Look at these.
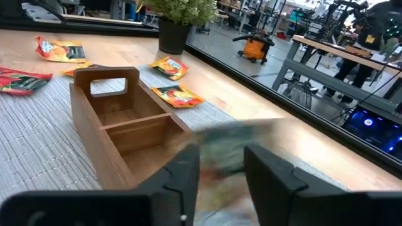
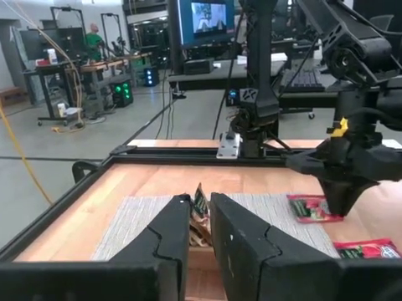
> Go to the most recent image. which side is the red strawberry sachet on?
Right
